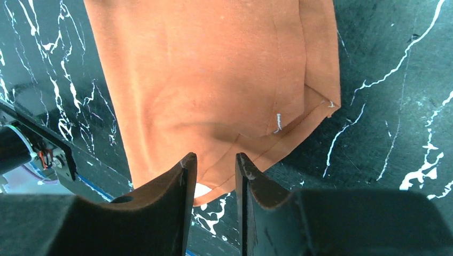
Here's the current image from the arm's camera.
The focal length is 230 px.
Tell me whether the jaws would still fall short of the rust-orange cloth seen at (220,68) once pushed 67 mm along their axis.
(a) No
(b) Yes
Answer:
(a)
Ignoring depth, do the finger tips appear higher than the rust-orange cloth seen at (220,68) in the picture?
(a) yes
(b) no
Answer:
(b)
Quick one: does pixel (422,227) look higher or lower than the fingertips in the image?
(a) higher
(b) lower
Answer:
(b)
